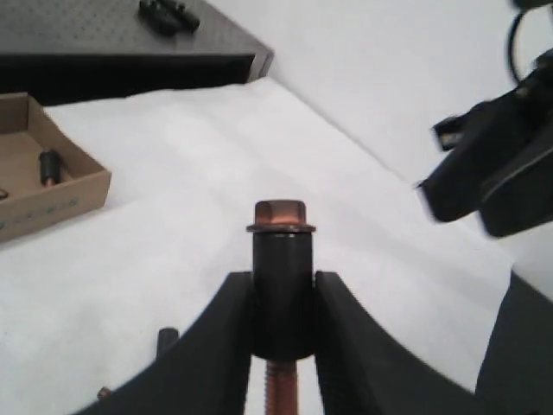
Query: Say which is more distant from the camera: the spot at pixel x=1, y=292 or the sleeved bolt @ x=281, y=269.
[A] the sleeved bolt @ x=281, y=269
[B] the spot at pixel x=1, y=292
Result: [B] the spot at pixel x=1, y=292
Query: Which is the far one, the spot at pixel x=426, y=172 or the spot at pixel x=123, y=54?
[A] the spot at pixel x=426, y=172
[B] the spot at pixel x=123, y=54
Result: [A] the spot at pixel x=426, y=172
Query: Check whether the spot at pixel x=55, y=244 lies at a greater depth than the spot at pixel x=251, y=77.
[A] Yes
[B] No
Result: [B] No
